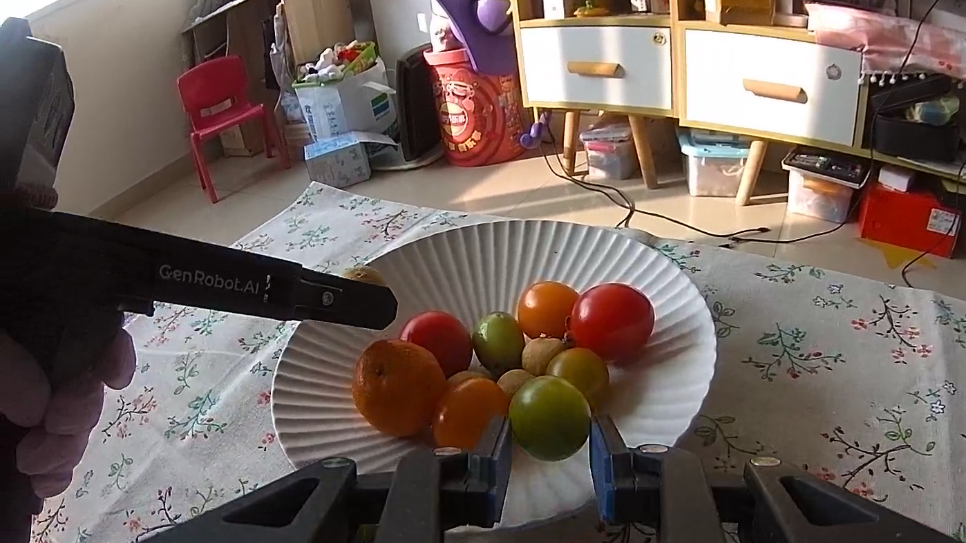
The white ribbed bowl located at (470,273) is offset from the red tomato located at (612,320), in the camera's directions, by 72 mm to the left, 25 mm up and 79 mm forward.
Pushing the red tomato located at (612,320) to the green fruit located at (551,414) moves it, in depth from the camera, closer
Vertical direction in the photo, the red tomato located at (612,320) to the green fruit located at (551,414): down.
